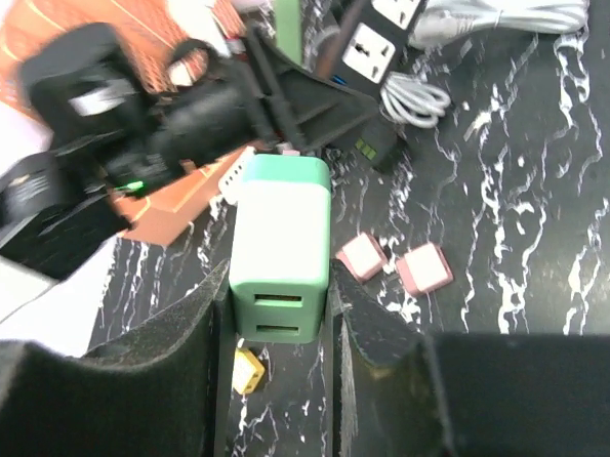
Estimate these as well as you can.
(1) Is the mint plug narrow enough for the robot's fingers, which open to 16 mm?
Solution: no
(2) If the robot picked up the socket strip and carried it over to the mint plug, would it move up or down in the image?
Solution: down
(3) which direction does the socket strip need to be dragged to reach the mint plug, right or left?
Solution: left
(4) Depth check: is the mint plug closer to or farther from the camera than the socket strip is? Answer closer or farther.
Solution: closer
